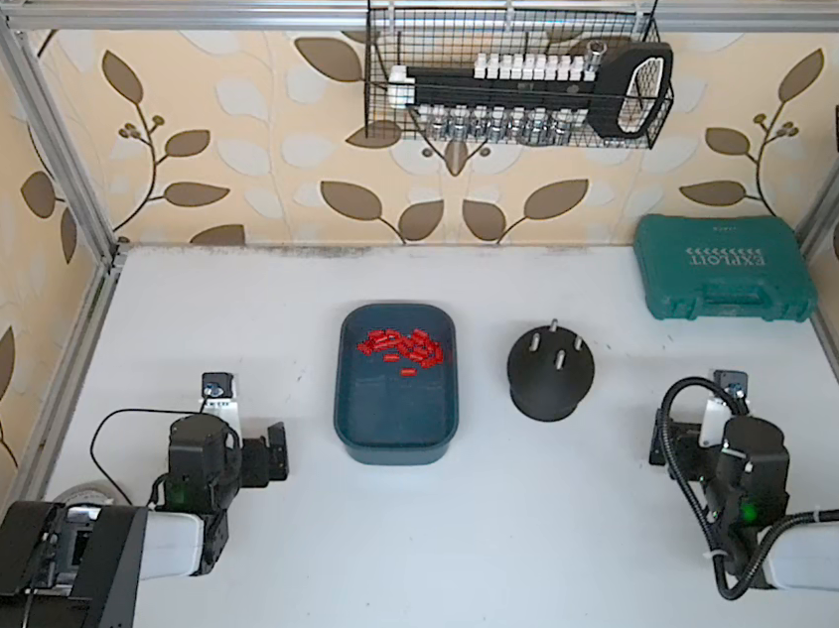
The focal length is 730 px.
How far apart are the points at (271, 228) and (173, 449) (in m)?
0.579
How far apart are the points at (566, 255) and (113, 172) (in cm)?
74.4
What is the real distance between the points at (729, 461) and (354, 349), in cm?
52.8
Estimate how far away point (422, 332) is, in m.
1.088
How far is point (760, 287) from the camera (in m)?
1.116
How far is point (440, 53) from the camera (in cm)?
96.3
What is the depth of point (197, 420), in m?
0.774
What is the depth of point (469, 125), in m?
0.895
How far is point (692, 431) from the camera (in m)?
0.856
